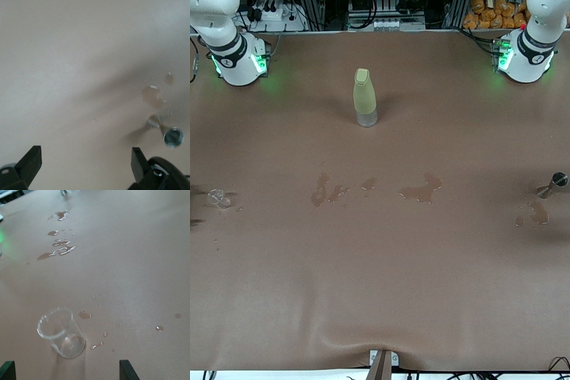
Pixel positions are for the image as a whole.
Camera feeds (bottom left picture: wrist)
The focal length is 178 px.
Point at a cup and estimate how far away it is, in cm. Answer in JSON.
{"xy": [61, 333], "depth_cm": 26.3}
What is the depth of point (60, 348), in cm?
26.8
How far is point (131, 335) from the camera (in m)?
0.249
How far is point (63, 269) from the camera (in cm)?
43.7
